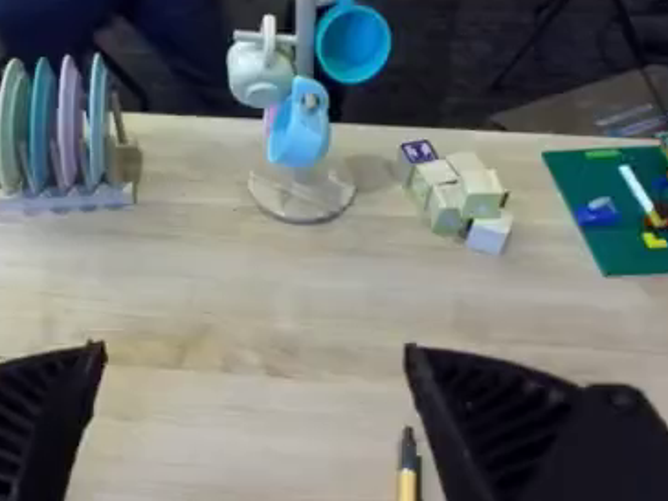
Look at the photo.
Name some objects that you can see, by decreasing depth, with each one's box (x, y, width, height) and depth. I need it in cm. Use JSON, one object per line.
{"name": "lego brick", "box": [400, 139, 39, 26], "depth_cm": 63.3}
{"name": "lego brick", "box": [446, 152, 40, 22], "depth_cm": 60.8}
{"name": "lego brick", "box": [464, 211, 50, 44], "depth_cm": 57.5}
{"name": "pastel plate", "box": [86, 53, 22, 136], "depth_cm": 56.7}
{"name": "pastel plate", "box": [28, 57, 29, 136], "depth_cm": 56.4}
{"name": "pastel plate", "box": [57, 55, 26, 134], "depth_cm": 56.1}
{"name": "lego brick", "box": [461, 169, 46, 49], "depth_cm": 55.6}
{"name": "white mug", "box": [226, 15, 69, 93], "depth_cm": 53.0}
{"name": "blue mug", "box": [266, 75, 64, 94], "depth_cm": 52.6}

